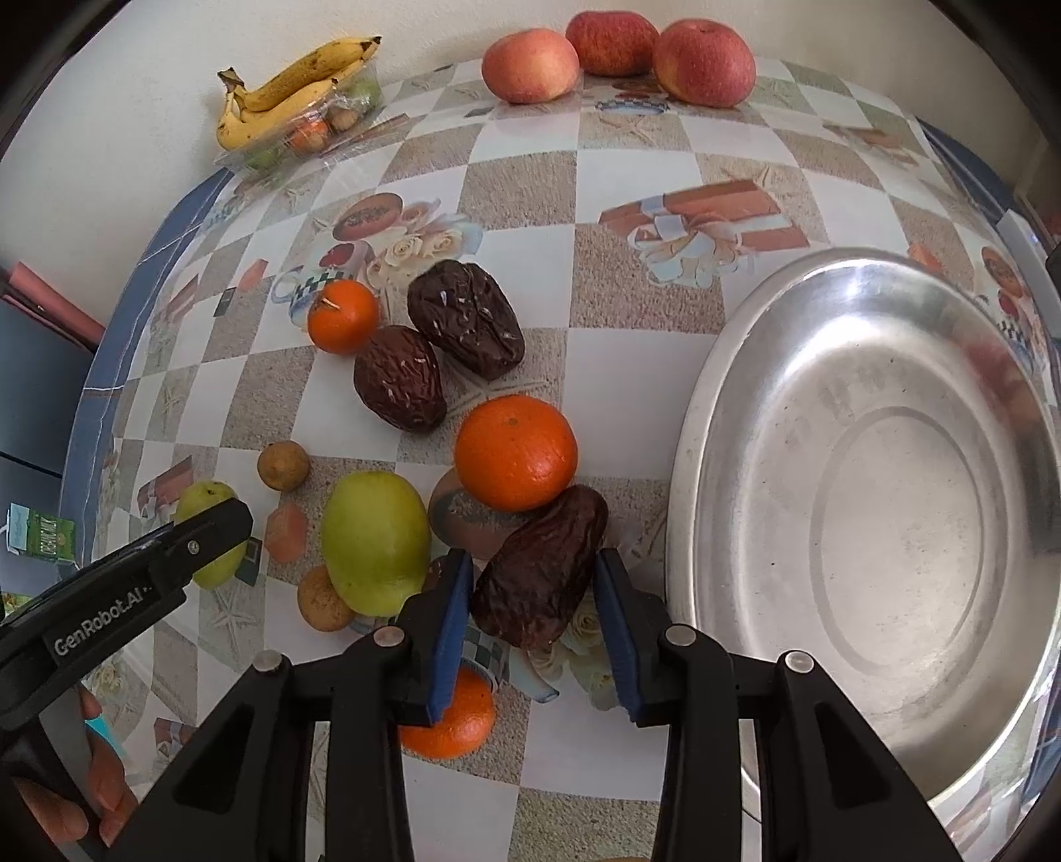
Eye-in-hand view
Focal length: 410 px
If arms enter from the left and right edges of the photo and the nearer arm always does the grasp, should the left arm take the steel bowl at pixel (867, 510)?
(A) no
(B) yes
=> A
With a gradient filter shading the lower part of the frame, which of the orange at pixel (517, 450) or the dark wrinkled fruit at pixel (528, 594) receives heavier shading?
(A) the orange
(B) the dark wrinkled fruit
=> B
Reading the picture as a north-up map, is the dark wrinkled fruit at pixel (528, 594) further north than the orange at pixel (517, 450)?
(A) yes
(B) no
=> B
